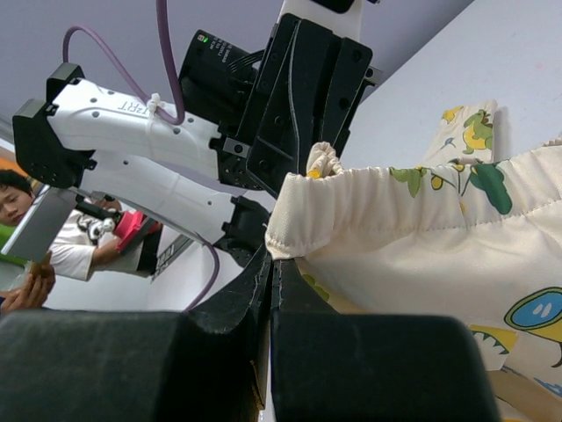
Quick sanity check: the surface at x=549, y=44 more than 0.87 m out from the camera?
no
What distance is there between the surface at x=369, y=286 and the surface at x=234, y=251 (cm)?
roughly 38.4 cm
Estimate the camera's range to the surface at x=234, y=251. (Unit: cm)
roughly 51.2 cm
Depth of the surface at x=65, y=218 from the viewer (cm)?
roughly 95.5 cm
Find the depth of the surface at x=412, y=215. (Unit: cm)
roughly 15.3 cm
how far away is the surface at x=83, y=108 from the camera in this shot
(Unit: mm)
roughly 345 mm
